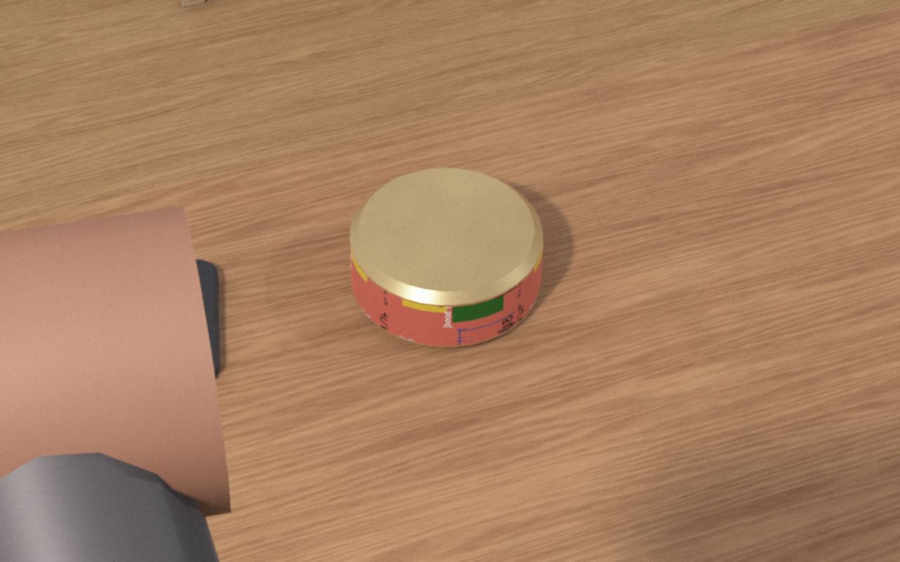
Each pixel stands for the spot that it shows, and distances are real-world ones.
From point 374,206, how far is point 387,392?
8.6 cm

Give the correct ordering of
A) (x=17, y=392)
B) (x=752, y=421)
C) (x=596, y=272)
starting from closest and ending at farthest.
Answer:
(x=17, y=392) → (x=752, y=421) → (x=596, y=272)

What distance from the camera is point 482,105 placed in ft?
6.870

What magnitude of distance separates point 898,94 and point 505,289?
0.853 ft

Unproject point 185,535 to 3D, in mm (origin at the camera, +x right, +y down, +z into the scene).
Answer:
(-49, 47, 390)

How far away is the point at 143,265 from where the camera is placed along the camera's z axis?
392 millimetres

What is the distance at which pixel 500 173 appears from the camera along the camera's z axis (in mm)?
999

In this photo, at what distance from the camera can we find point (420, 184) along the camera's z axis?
943 millimetres

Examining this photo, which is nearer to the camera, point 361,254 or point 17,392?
point 17,392

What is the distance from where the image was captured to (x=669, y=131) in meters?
1.021

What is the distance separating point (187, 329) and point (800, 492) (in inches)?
20.66

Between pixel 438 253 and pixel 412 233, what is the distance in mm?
17

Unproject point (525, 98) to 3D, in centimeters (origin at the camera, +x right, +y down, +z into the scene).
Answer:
(3.7, -9.0, 103.6)

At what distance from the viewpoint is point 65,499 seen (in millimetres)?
381

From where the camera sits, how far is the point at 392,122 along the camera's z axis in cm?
207.5

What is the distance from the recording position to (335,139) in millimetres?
2057

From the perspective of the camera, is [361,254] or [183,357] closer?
[183,357]
